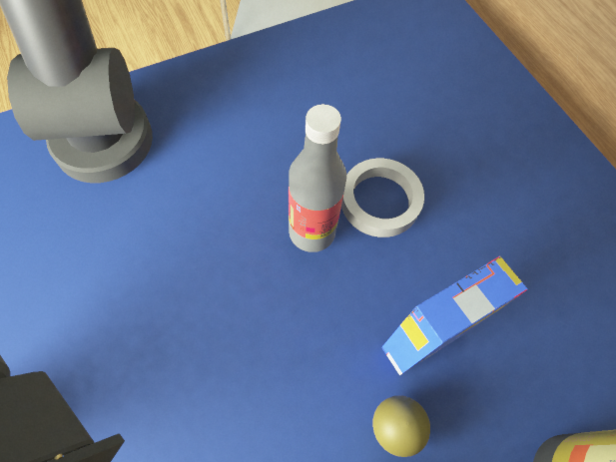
### Now determine: the ball at column 401, row 426 or the point at column 353, row 115, which is farther from the camera?
The point at column 353, row 115 is the more distant one.

### Now determine: the point at column 303, row 242 or the box at column 452, row 313, which is farther from the camera?
The point at column 303, row 242 is the more distant one.

### Now determine: the bottle at column 316, row 183 or the point at column 216, row 109, which is farther from the camera?
The point at column 216, row 109 is the more distant one.

### Now determine: the point at column 309, row 213 or the point at column 247, row 75, which is farther from the camera?
The point at column 247, row 75 is the more distant one.

### Give the depth of the point at column 421, row 53 relative to the camera.
It's about 756 mm away.

### If you measured straight from the ball at column 401, row 426 to the bottle at column 316, row 183 with a ruler, what would you get?
Roughly 247 mm.

### The box at column 452, row 313 is how far from the point at column 421, row 53?
Roughly 496 mm in a straight line.

